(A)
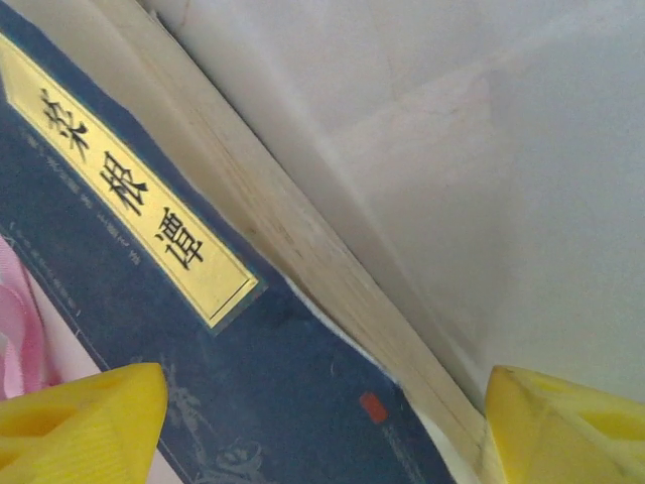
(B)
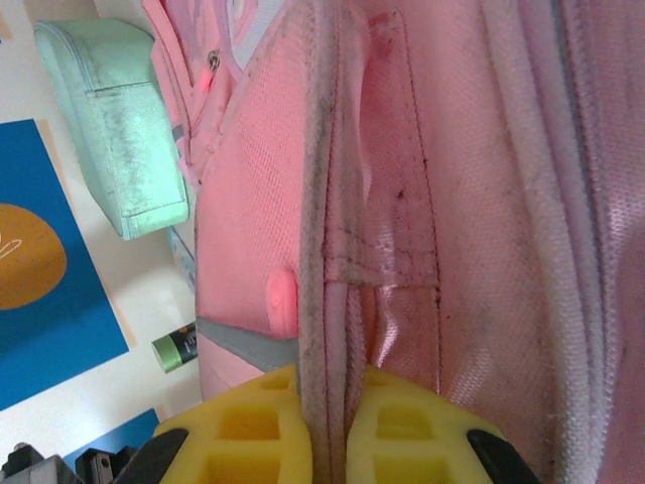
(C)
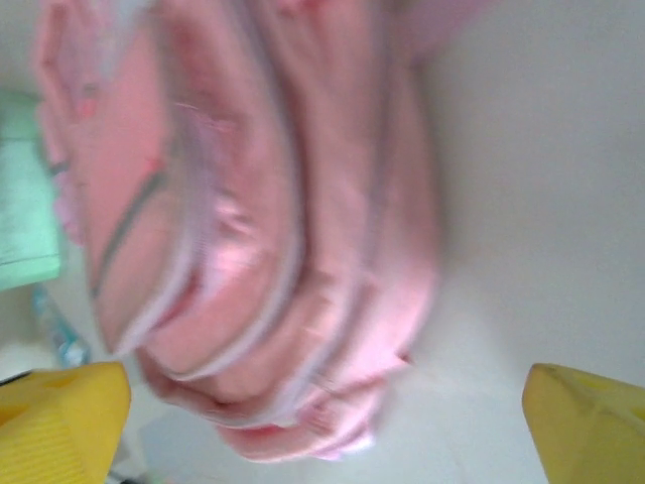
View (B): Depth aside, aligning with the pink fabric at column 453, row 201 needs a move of 29 millimetres right and 40 millimetres up.
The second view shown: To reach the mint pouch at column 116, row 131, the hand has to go left.
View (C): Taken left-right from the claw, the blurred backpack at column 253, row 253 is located 35 millimetres left.
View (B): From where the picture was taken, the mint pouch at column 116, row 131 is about 444 millimetres away.
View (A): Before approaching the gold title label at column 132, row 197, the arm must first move 54 millimetres left and 34 millimetres up.
